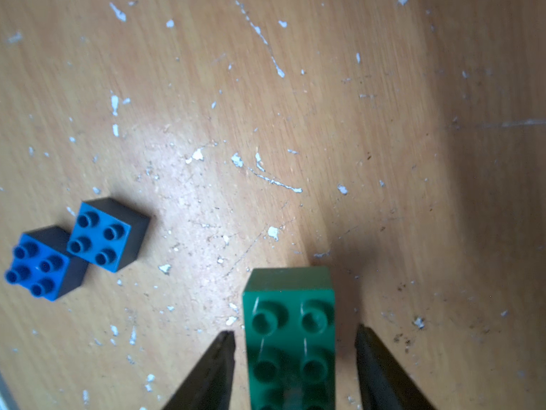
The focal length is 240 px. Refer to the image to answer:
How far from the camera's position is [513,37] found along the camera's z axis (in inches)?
5.05

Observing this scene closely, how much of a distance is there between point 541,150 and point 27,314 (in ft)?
1.19

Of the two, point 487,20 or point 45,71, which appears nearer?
point 487,20

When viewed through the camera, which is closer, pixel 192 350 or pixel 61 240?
pixel 192 350

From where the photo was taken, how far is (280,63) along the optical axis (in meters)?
0.14

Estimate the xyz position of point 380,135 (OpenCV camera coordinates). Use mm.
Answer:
(66, -40, 143)

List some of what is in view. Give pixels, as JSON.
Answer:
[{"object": "long green brick", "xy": [289, 327]}]

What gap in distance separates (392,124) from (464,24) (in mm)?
63

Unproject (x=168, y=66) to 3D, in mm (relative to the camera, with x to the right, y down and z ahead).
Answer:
(-63, -79, 151)

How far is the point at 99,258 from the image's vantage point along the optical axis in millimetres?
152

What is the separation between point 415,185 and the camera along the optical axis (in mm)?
145

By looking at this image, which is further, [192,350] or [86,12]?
[86,12]

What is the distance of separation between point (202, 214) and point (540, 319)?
23.7 centimetres

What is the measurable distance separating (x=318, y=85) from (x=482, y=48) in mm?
96

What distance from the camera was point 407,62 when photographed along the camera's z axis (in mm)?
136

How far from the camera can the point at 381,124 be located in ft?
0.47

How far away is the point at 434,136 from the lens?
0.14 metres

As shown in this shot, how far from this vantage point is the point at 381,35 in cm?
13.5
